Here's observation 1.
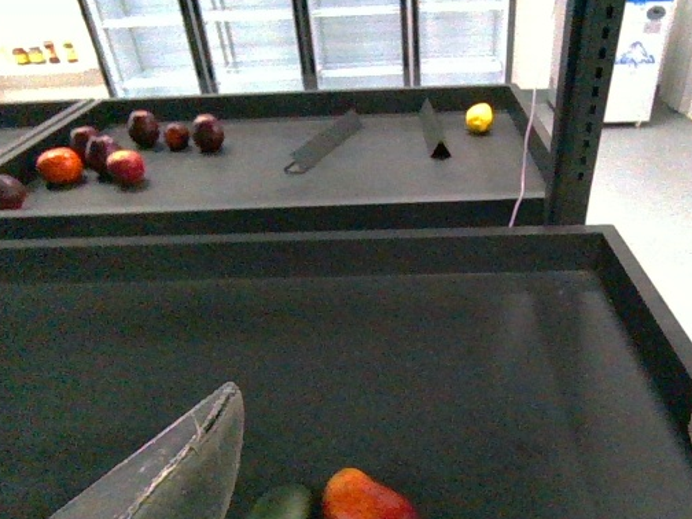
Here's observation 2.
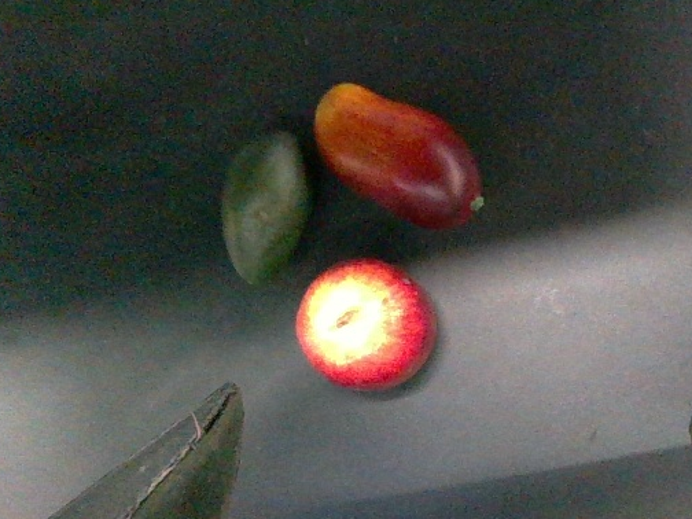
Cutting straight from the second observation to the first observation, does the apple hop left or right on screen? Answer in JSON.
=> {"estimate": "left"}
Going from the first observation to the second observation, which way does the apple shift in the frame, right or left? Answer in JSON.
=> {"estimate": "right"}
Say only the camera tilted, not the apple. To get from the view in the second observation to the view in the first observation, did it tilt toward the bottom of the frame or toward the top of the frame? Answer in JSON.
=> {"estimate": "toward the bottom of the frame"}
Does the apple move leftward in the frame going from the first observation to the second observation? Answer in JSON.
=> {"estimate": "no"}
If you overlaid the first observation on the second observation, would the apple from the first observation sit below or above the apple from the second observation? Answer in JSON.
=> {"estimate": "above"}
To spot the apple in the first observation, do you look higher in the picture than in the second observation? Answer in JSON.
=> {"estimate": "yes"}
